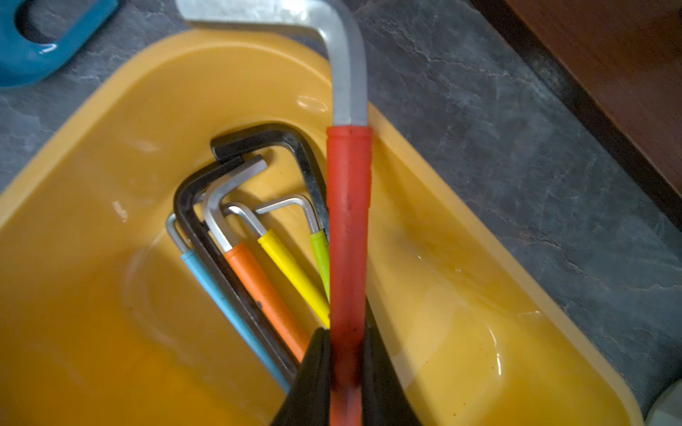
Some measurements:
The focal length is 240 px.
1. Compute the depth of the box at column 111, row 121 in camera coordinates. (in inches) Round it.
3
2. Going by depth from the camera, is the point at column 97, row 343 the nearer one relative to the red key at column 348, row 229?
no
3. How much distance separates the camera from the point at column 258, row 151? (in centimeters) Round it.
13
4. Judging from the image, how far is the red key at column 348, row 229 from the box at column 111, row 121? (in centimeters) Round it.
8
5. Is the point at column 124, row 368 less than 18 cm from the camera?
yes
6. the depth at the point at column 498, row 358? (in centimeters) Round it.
15
